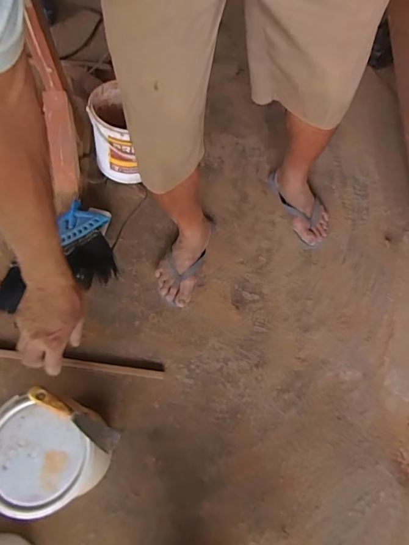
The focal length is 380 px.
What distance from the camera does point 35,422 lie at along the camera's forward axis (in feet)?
2.118

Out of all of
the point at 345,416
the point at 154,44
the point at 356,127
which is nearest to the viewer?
the point at 154,44

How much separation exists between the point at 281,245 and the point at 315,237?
0.092 metres

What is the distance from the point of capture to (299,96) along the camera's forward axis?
0.693 metres

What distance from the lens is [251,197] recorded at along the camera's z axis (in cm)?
107.4

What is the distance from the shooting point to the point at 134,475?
2.576 ft

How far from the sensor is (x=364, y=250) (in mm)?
1026

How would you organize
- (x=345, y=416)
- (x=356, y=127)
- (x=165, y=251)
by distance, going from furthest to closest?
(x=356, y=127) → (x=165, y=251) → (x=345, y=416)

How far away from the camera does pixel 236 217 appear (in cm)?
104.6

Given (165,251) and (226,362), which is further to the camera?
(165,251)

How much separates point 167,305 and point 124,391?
224mm

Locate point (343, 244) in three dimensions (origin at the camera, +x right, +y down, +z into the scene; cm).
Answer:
(37.5, -7.7, 102.7)

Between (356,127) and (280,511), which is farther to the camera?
(356,127)

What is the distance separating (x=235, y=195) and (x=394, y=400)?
0.654 meters

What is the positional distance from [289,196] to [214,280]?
298mm

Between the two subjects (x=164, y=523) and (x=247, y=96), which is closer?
(x=164, y=523)

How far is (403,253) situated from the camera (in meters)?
1.014

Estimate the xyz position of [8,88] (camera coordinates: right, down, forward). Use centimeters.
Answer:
(-15.8, -14.8, 30.6)

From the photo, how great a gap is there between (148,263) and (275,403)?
1.501 feet

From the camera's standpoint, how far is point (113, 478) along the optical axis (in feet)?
2.566

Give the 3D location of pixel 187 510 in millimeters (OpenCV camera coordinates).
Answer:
(-35, 481, 767)

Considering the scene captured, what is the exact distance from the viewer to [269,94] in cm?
74.5

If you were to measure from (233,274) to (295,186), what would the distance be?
28.3cm
